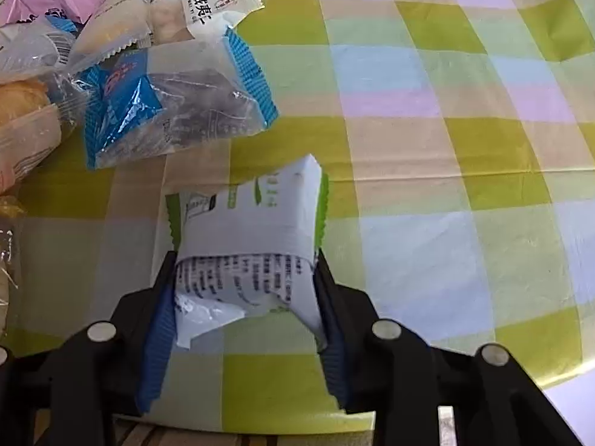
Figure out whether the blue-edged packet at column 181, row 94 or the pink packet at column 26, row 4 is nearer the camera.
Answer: blue-edged packet
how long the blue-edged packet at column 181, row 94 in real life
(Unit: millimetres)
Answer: 80
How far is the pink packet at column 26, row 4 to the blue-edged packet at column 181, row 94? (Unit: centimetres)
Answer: 16
